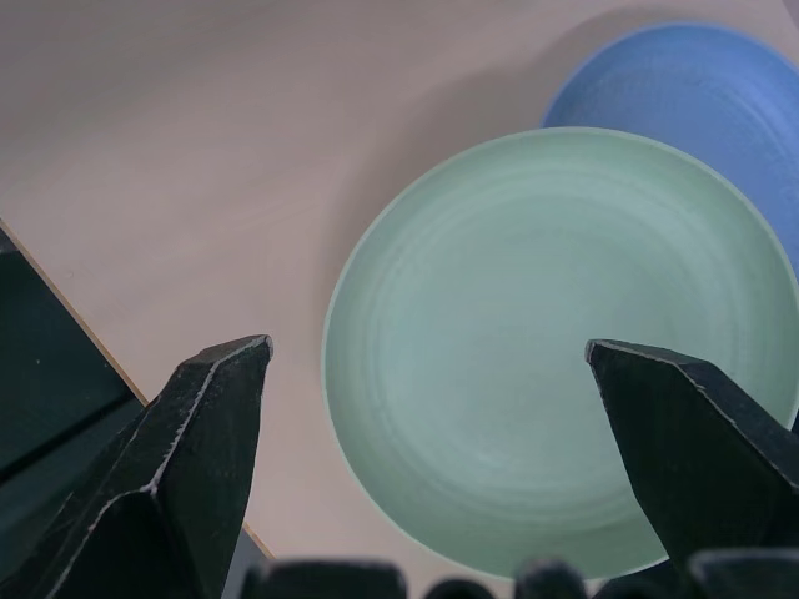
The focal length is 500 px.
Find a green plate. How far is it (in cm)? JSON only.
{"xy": [561, 351], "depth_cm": 23.6}
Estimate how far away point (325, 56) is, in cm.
23.1
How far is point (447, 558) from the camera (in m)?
0.208
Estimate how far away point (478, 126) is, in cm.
24.7
